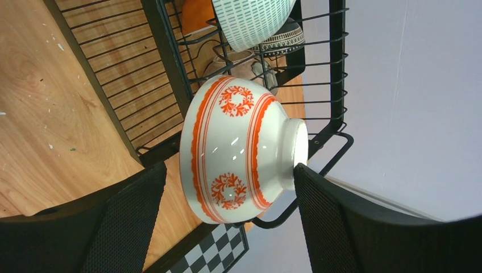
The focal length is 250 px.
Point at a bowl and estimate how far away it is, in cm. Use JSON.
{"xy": [243, 147], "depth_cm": 13.5}
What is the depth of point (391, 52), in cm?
50.3
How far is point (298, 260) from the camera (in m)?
0.637
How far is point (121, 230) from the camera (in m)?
0.095
